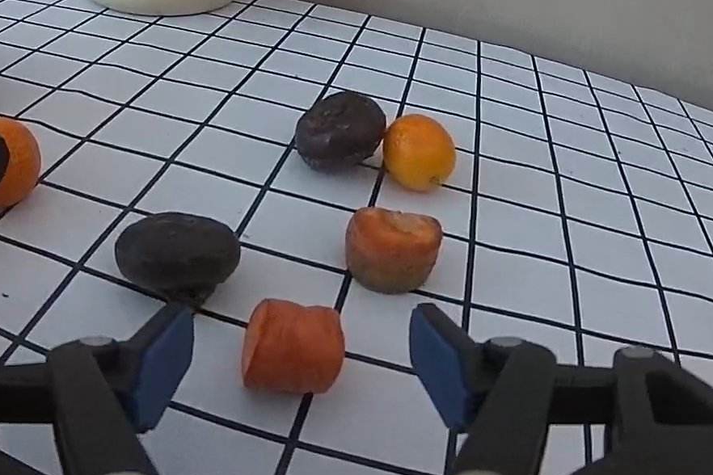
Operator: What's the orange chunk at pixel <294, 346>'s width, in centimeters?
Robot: 3.0 cm
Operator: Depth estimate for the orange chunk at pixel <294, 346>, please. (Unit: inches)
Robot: 6.5 in
